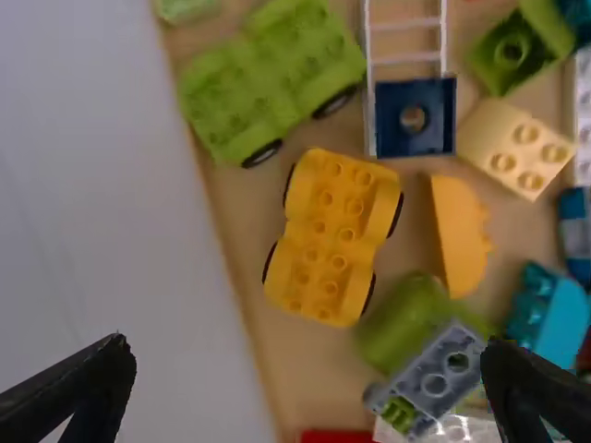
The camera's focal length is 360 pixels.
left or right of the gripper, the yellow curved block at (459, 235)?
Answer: Right.
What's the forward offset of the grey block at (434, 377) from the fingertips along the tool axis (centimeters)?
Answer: About 6.2 centimeters.
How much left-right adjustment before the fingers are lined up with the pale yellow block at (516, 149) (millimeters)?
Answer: Right by 108 millimeters.
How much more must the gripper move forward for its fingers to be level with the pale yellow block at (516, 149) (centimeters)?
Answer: About 11.1 centimeters.
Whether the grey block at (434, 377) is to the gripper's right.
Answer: Yep.
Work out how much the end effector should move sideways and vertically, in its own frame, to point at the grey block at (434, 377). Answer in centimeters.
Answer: Right by 6.7 centimeters and down by 7.9 centimeters.
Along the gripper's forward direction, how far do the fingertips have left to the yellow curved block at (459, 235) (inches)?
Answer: About 3.7 inches.
